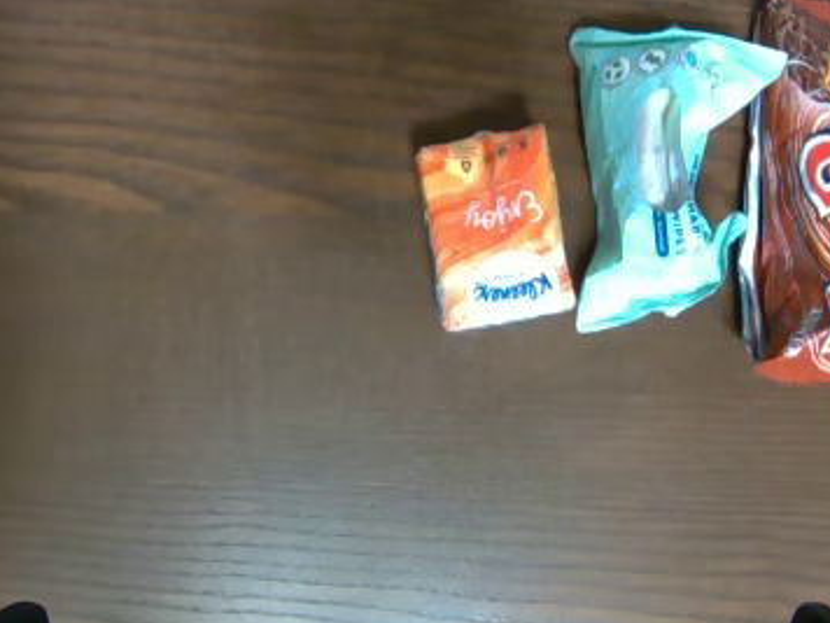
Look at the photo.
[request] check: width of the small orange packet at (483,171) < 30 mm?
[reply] nope
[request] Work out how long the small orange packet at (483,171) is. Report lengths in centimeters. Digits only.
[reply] 7
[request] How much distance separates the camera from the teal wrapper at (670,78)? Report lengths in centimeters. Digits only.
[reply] 28
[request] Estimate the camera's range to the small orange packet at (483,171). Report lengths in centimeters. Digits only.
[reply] 30
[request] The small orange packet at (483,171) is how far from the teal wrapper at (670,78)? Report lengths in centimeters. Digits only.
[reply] 8
